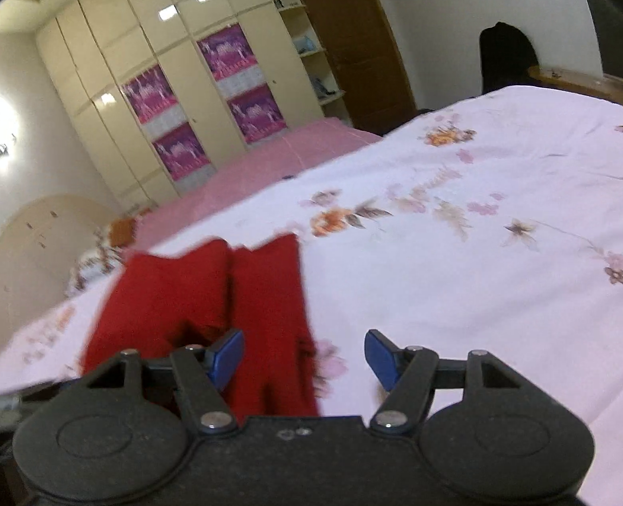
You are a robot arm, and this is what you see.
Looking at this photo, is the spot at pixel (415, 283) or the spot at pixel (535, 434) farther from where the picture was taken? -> the spot at pixel (415, 283)
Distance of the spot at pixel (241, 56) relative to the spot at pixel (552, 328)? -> roughly 260 cm
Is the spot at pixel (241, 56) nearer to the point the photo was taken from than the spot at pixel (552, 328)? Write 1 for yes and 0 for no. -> 0
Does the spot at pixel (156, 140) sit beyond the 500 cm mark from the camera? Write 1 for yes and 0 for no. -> 0
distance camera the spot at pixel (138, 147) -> roughly 217 cm
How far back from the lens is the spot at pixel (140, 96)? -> roughly 194 cm
